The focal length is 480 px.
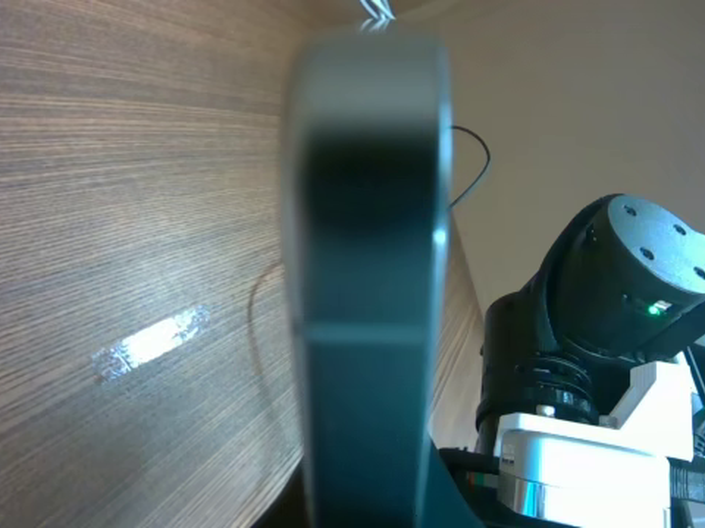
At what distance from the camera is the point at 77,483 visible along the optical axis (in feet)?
0.759

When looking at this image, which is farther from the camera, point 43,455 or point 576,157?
point 576,157

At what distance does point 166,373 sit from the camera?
0.951 ft

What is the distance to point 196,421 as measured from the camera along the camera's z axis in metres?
0.301

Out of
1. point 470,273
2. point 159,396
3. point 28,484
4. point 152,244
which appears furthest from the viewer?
point 470,273

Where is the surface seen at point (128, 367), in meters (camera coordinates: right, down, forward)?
(-0.124, 0.057, 0.269)

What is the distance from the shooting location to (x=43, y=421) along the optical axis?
225 millimetres

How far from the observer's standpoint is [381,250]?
45 millimetres

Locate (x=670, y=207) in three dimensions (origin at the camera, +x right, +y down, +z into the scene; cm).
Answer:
(57.2, -10.2, 82.5)

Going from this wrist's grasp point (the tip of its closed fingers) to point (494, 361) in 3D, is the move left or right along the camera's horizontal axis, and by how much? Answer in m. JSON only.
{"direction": "right", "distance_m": 0.069}

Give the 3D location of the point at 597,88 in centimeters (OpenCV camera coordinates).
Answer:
(43.3, -31.1, 81.8)

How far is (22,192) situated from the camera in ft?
0.796

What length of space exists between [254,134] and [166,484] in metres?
0.290

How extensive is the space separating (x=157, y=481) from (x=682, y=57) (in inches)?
37.06

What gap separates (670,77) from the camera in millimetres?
771

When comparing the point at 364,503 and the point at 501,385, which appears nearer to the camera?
the point at 364,503

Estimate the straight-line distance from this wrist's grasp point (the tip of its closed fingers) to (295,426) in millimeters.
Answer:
309

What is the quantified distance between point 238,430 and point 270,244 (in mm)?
156

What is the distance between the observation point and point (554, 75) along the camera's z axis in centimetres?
84.1

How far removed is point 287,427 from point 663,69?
2.740ft

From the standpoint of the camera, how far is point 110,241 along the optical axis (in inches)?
10.97

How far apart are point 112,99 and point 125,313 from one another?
136 millimetres

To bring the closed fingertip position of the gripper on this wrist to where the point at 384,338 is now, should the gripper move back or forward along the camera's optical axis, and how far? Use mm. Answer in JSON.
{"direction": "back", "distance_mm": 45}

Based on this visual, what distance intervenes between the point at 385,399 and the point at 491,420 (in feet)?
0.609

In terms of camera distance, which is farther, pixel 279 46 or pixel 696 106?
pixel 696 106

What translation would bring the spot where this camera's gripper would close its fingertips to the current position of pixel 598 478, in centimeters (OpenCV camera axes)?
(6.9, 3.0, 4.1)

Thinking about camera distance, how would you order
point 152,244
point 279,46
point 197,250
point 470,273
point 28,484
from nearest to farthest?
1. point 28,484
2. point 152,244
3. point 197,250
4. point 279,46
5. point 470,273
